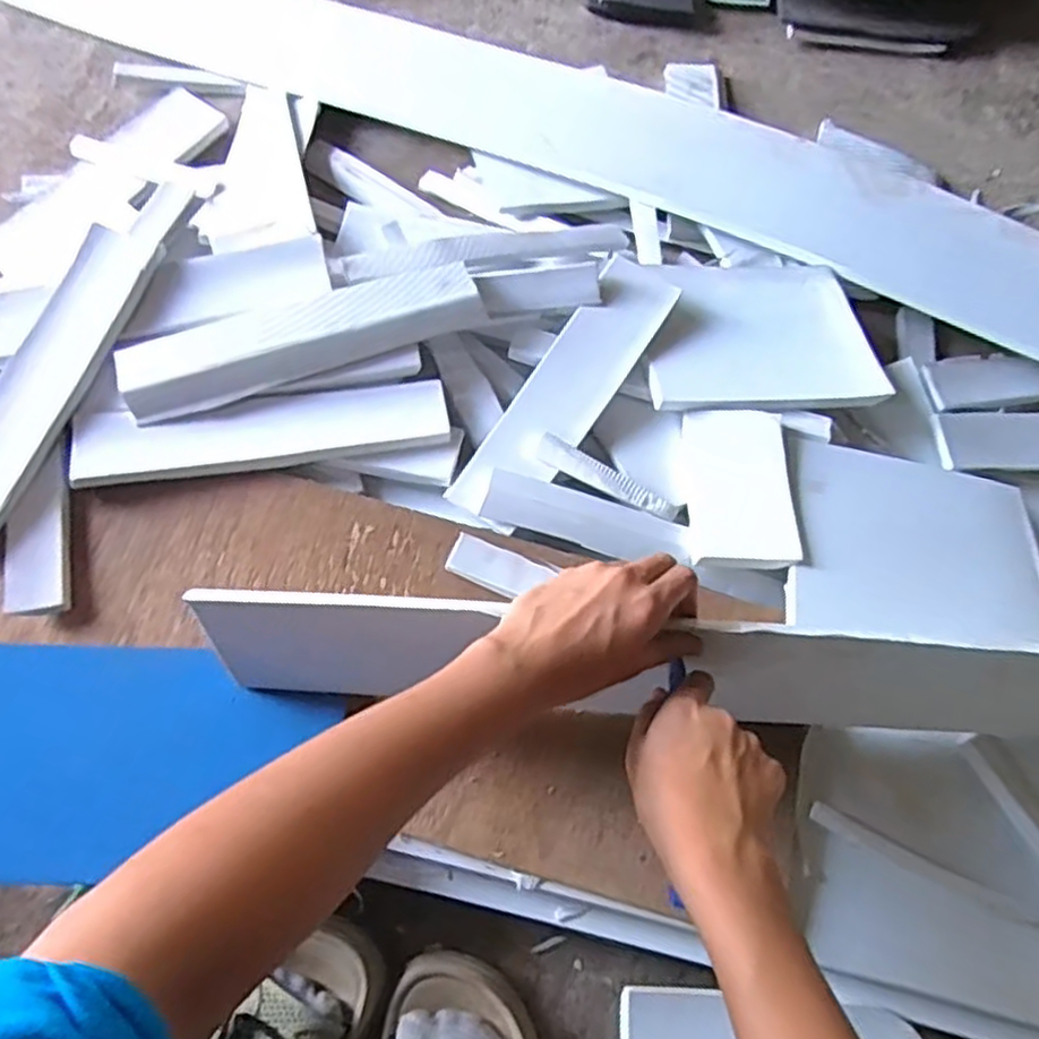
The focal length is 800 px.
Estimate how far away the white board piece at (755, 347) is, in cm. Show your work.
Edge pixels: (647, 381), (891, 383)
Real size ≈ 22.3 cm
Apparent size = sqrt((891 - 647)^2 + (383 - 381)^2) = 244 px
Distance from the camera = focal length * real size / apparent size = 800 * 22.3 / 244 = 73.1 cm
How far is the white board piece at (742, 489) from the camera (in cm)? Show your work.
Edge pixels: (741, 410), (741, 567)
Real size ≈ 12.7 cm
Apparent size = 567 - 410 = 157 px
Distance from the camera = focal length * real size / apparent size = 800 * 12.7 / 157 = 64.7 cm
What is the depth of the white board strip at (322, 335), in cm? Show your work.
Edge pixels: (119, 392), (477, 287)
Real size ≈ 30.9 cm
Apparent size = sqrt((477 - 119)^2 + (392 - 287)^2) = 373 px
Distance from the camera = focal length * real size / apparent size = 800 * 30.9 / 373 = 66.3 cm
